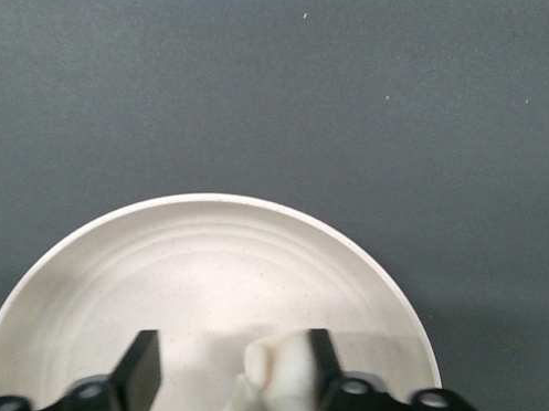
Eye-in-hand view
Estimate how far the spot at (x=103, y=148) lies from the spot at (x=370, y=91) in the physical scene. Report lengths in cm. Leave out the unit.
12.7
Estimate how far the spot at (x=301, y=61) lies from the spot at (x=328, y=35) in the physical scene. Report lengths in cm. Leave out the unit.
1.7
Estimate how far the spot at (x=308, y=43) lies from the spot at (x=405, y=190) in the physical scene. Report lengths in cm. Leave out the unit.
8.1
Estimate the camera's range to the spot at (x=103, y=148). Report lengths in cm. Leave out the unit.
19.8
